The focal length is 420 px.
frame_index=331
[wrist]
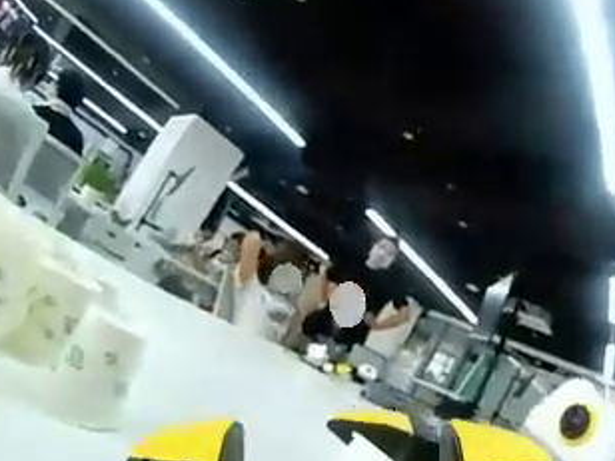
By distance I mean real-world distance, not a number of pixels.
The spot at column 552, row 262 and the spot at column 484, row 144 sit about 1.67 meters from each other.
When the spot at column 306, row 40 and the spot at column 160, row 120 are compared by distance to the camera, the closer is the spot at column 306, row 40.
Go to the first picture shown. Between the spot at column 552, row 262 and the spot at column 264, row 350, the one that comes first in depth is the spot at column 264, row 350.
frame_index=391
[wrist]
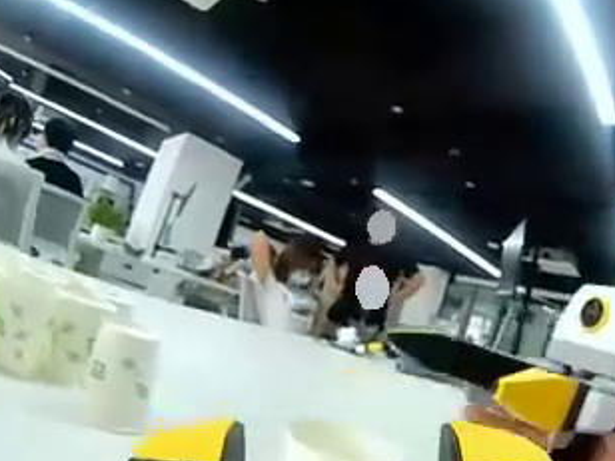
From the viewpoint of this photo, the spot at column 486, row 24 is 2.16 meters away.
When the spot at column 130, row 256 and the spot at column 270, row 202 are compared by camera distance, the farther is the spot at column 270, row 202.
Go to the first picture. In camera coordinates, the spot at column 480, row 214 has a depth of 3.78 meters.
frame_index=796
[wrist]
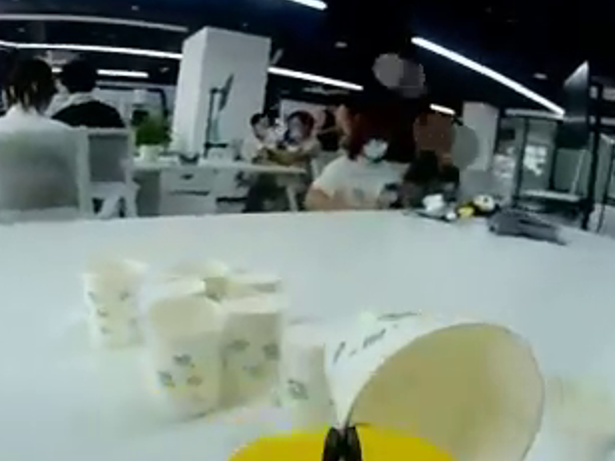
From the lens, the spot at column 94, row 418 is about 0.29 meters away.
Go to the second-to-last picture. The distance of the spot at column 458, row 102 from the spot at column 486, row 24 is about 0.89 meters.
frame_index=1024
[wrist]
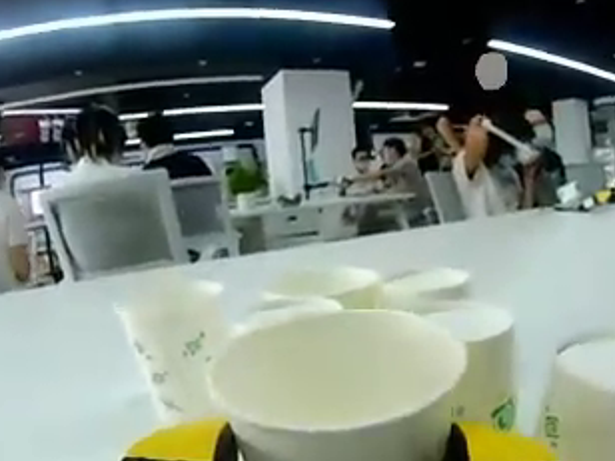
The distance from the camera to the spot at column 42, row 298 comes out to 0.67 meters.
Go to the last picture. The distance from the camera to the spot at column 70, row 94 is 4.63 meters.
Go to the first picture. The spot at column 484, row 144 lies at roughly 2.93 meters from the camera.
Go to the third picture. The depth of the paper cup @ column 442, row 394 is 0.13 meters.
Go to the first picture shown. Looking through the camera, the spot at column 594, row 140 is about 2.22 meters away.
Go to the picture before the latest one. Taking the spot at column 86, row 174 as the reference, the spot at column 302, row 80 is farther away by 4.29 meters.
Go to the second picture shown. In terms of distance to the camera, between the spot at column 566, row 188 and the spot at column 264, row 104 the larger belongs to the spot at column 264, row 104.
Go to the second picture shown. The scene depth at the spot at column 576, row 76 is 2.18 meters.
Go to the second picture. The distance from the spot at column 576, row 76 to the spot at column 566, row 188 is 1.56 meters.
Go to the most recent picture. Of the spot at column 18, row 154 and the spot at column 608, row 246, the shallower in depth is the spot at column 608, row 246.
